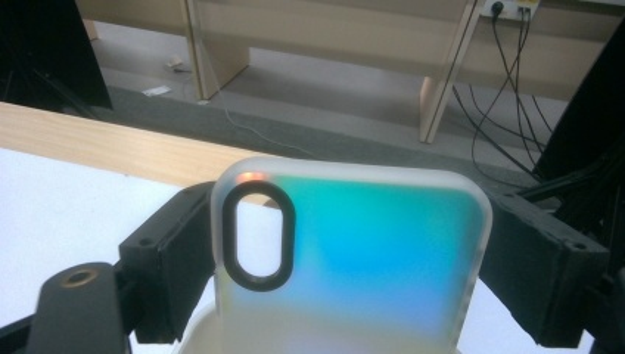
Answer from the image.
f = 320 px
The estimated depth of the spot at x=591, y=226 from the camera is 1.05 m.
Between the spot at x=465, y=301 and the spot at x=372, y=64, the lens is nearest to the spot at x=465, y=301.
The depth of the spot at x=277, y=139 is 1.53 m.
As the crow flies, the spot at x=260, y=139 to the spot at x=269, y=25 is 0.51 m.
From where the picture was taken, the spot at x=269, y=25 is about 1.43 m away.
Straight-line distance, the spot at x=465, y=301 to the spot at x=217, y=111: 1.73 m.
The camera sees the spot at x=217, y=111 at a depth of 1.68 m.
In camera coordinates, the spot at x=260, y=139 has a depth of 1.52 m.
